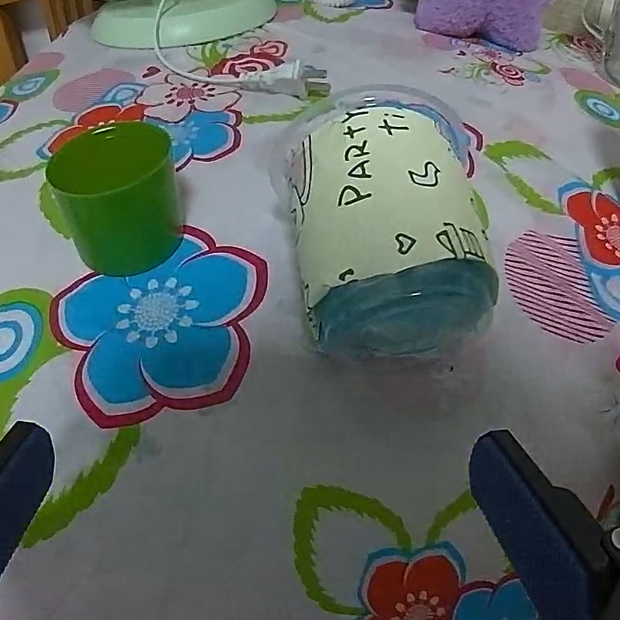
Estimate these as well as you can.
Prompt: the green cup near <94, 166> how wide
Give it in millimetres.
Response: 48 mm.

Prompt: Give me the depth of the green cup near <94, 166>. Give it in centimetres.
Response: 19.9 cm.

